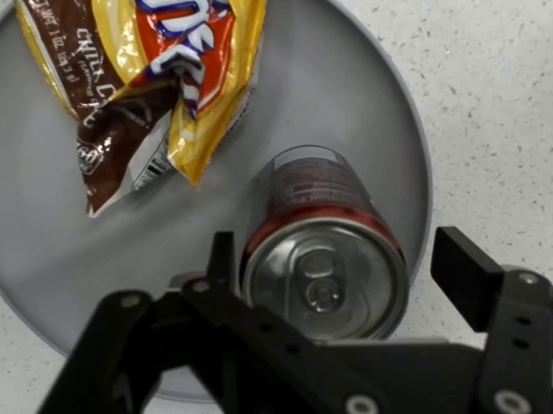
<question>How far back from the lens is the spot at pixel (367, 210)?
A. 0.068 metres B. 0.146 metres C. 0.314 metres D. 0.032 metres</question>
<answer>B. 0.146 metres</answer>
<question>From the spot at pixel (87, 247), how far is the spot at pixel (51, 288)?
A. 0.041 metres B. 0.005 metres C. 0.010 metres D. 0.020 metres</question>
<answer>A. 0.041 metres</answer>
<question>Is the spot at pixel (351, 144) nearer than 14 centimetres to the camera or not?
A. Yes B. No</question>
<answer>B. No</answer>
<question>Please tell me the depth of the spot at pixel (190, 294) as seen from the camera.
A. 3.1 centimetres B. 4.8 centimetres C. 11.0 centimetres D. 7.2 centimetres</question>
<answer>C. 11.0 centimetres</answer>
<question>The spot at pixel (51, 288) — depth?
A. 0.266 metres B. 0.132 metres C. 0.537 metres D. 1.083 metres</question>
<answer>A. 0.266 metres</answer>
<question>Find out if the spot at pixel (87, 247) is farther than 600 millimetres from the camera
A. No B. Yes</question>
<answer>A. No</answer>
